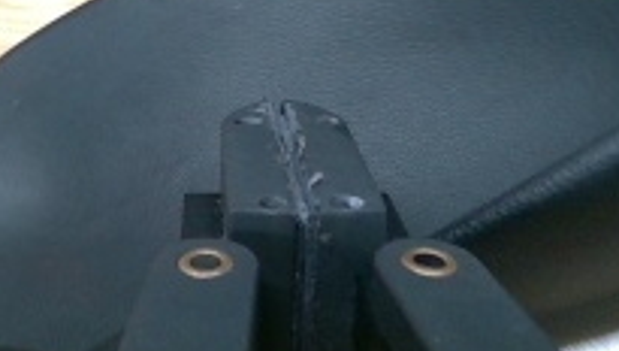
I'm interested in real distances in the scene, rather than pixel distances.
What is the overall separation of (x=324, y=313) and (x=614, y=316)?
0.05 meters

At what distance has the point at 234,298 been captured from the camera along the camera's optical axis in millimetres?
67

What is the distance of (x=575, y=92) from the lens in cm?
11.5

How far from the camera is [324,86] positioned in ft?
0.44

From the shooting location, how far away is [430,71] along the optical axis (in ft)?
0.42

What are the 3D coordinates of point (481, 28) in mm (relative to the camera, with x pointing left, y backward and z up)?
(-33, -132, 29)

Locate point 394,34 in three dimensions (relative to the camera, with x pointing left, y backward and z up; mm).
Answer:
(-17, -137, 29)

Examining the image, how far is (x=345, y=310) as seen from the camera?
3.27 inches

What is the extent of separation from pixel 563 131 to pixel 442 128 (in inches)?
0.76

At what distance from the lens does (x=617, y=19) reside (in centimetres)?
12.2

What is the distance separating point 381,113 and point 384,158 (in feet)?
0.04

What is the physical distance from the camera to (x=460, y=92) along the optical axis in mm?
124

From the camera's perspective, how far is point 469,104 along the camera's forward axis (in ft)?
0.40

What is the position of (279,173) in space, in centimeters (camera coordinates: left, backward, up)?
(0.4, -8.7, 0.0)

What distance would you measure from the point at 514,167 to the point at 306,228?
45 millimetres

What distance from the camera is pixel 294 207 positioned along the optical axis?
8.0cm
